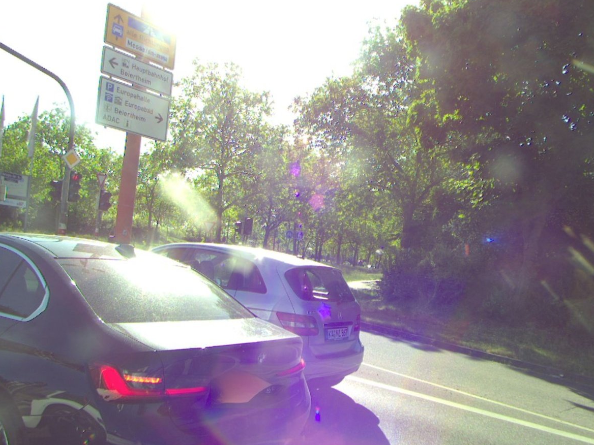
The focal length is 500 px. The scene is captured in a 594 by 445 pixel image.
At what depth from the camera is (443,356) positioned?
10.5 meters

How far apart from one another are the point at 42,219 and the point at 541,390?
3125 inches

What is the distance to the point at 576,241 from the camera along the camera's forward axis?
54.5ft

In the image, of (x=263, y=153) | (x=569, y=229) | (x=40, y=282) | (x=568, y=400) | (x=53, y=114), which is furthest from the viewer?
(x=53, y=114)

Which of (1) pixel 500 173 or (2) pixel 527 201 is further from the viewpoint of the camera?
(2) pixel 527 201

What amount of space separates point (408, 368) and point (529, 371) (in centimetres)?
326

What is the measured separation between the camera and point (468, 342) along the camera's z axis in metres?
11.8

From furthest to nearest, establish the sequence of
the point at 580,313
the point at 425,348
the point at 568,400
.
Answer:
the point at 580,313
the point at 425,348
the point at 568,400

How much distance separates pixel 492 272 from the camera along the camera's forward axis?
618 inches

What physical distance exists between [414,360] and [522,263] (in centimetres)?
779

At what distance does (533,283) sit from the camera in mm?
13505

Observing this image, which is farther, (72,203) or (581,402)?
(72,203)

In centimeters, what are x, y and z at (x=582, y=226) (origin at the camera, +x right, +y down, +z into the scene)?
(886, 14, 1556)

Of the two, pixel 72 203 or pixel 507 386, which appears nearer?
pixel 507 386

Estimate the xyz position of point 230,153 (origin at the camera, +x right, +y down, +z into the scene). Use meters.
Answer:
(-5.30, -5.27, 40.46)

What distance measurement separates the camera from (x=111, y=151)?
7715 cm

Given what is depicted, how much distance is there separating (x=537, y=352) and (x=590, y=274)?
3.45 meters

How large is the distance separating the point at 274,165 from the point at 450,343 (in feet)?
75.8

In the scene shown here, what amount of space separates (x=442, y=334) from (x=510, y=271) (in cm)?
478

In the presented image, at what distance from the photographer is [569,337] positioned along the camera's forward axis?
40.1 feet

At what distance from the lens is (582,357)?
11072 mm

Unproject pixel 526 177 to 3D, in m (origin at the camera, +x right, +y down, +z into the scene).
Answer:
(5.51, -1.03, 12.15)

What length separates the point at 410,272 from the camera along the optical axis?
17662 millimetres
